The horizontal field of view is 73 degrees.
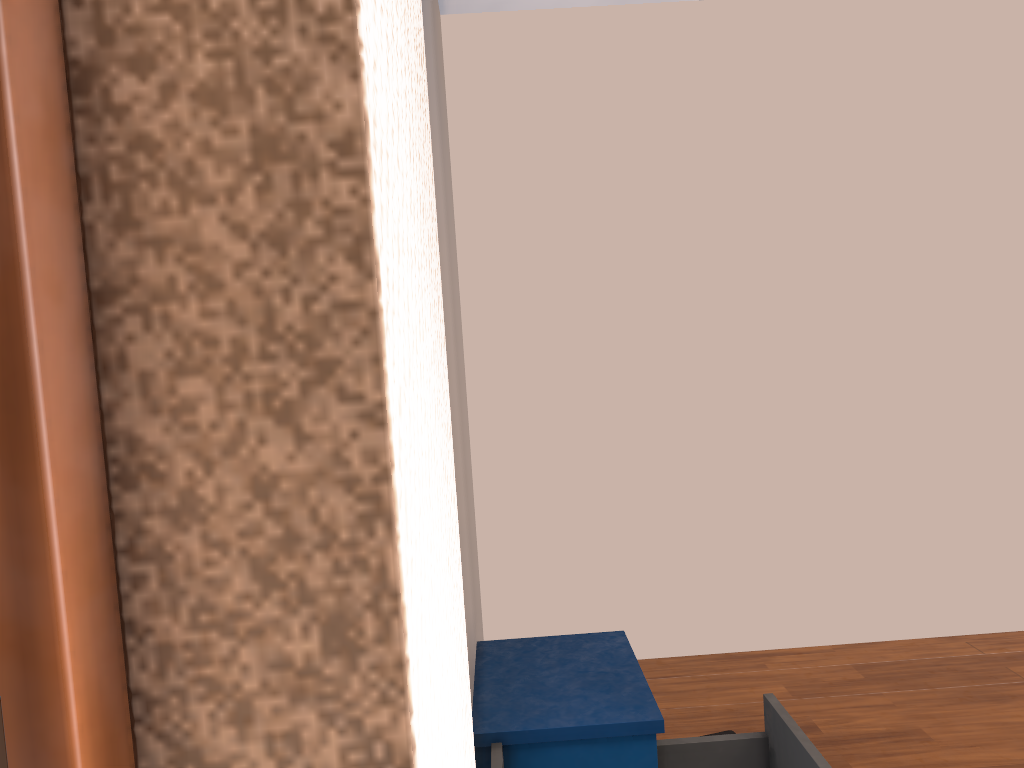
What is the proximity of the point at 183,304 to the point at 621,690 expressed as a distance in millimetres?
2181

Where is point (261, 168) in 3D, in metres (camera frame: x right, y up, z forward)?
(-0.059, 0.051, 0.162)

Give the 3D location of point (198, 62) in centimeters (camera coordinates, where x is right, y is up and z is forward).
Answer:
(-7.3, 7.5, 16.0)

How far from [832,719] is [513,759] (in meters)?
1.527

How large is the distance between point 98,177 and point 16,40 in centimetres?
3.0

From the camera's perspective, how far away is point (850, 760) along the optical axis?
2464mm

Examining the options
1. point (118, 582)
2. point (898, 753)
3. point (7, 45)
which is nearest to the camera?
point (7, 45)

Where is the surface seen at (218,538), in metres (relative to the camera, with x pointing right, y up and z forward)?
(-0.071, -0.037, 0.166)

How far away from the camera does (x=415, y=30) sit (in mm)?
306

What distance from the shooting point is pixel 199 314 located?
16.3 cm

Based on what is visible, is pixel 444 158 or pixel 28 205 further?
pixel 444 158

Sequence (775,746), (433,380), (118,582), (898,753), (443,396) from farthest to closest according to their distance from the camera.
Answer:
(898,753)
(775,746)
(443,396)
(433,380)
(118,582)

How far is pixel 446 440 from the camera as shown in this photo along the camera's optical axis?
1.069 feet

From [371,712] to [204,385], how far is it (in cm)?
9.0

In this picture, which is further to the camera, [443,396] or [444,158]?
[444,158]

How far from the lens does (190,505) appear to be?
0.543ft

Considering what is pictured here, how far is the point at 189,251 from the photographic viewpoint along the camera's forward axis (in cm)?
16.2

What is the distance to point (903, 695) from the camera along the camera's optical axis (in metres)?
2.867

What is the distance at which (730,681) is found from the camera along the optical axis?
307.4 centimetres

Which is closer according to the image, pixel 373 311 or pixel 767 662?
pixel 373 311

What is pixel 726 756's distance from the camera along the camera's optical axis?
2046 millimetres

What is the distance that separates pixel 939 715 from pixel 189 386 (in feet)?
11.022

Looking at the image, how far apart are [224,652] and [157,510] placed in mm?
38
